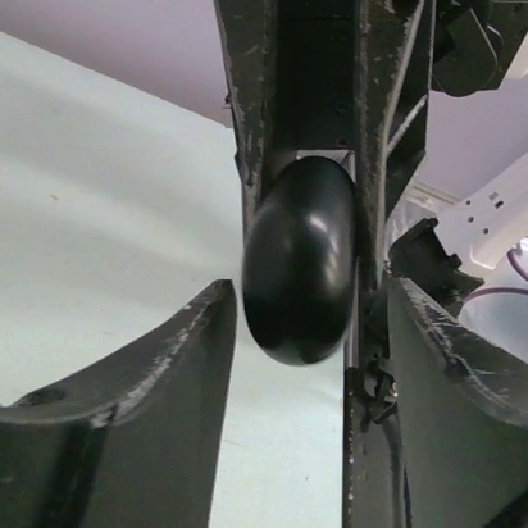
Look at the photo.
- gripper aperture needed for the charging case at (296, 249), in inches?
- about 1.0in
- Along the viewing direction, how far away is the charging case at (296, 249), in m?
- about 0.117m
